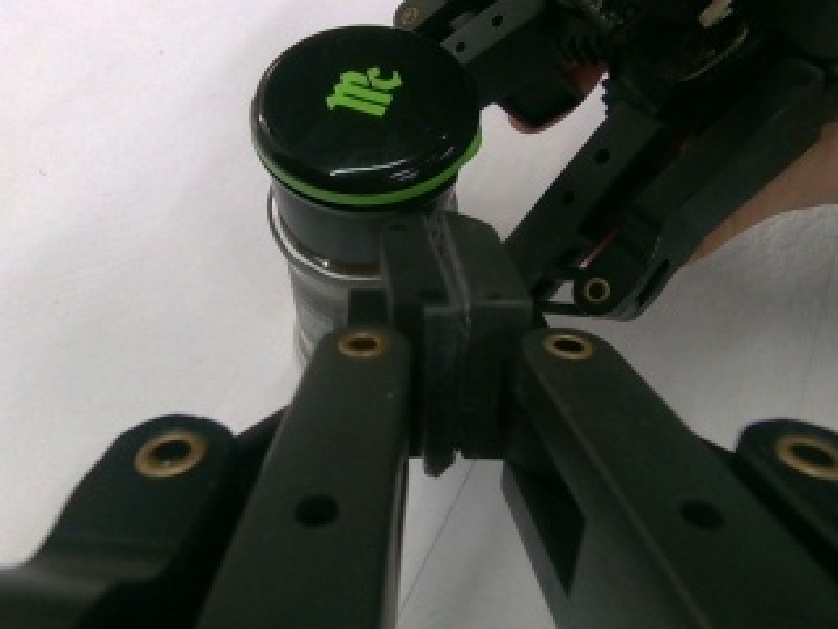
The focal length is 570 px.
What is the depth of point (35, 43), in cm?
24.9
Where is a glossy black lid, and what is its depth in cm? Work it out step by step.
Location: (365, 111)
Opposite edges: (252, 116), (477, 116)
Size in the image = 477 - 252 = 225 px
True size ≈ 3.9 cm
Depth = focal length × true size / size in the image = 570 × 3.9 / 225 = 9.9 cm
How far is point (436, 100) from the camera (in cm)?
9.4
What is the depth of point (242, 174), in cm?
22.5
